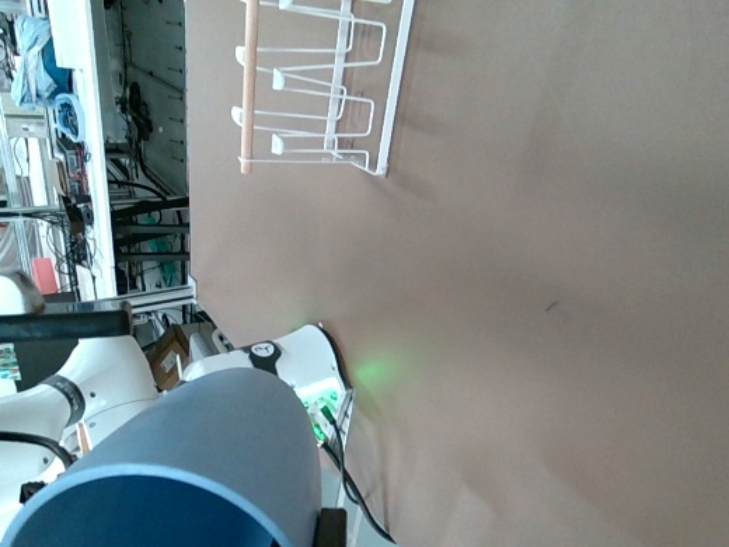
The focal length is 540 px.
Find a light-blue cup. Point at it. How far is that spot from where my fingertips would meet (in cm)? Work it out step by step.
Where the fingertips would meet: pixel (314, 536), depth: about 16.4 cm
Light-blue cup: pixel (182, 498), depth: about 20.1 cm
Ahead = object depth - fingertip depth = 20.1 - 16.4 = 3.7 cm
Right of the fingertips: about -5.1 cm
Down from the fingertips: about 0.0 cm
Total distance = sqrt(ahead^2 + right^2 + down^2) = sqrt(3.7^2 + (-5.1)^2 + 0.0^2) = 6.3 cm
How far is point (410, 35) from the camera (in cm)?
65.2
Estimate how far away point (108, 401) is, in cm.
75.0
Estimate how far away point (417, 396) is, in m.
0.78
